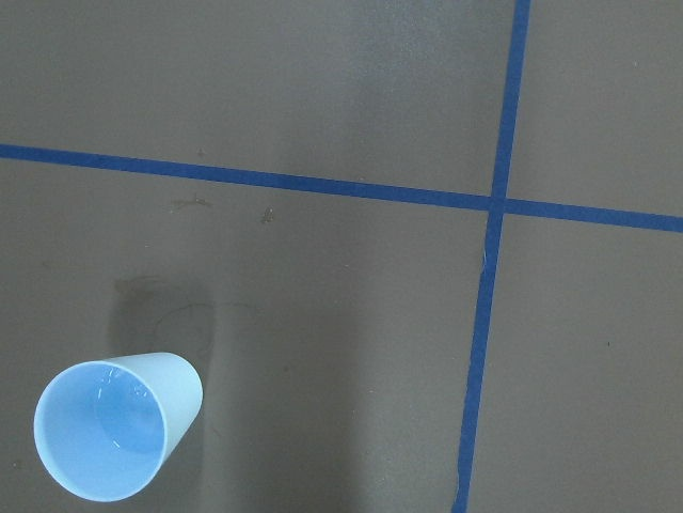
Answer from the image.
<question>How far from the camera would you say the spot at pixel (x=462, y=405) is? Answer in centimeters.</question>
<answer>Roughly 33.5 centimeters</answer>
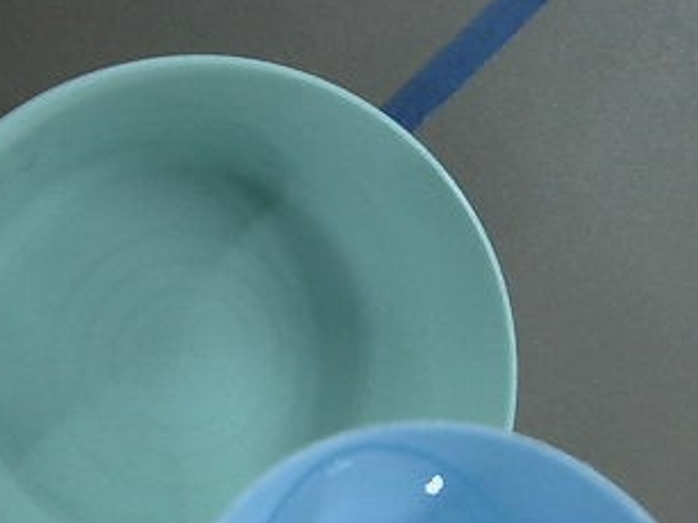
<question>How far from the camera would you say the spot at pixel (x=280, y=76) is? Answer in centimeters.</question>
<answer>Roughly 19.4 centimeters</answer>
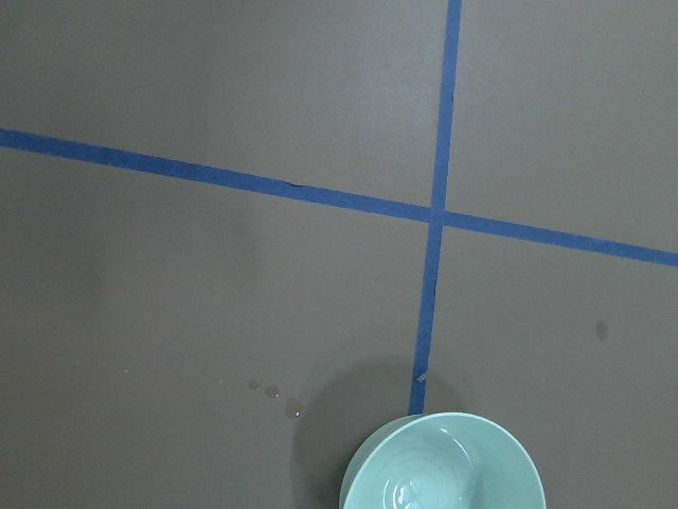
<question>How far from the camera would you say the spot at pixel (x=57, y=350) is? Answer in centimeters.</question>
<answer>Roughly 26.7 centimeters</answer>
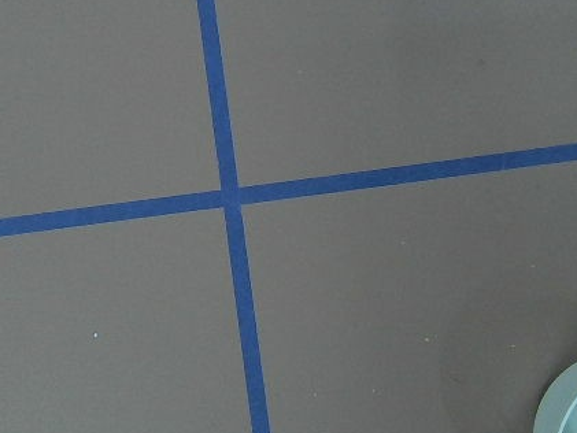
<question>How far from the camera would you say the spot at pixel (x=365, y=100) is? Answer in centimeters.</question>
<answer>Roughly 37.4 centimeters</answer>
